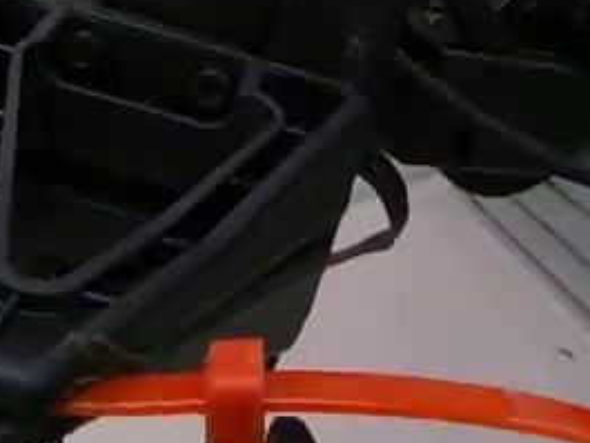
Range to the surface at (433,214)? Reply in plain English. 92.7 centimetres, roughly.
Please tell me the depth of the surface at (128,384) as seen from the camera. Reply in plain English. 9.1 centimetres from the camera.
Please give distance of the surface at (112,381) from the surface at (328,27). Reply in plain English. About 7.3 centimetres, straight-line.
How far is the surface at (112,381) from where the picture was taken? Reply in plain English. It's about 9.1 centimetres away.
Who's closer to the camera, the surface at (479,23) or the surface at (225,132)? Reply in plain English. the surface at (225,132)
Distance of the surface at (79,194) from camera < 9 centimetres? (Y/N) N
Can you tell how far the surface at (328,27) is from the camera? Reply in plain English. Around 14.0 centimetres.
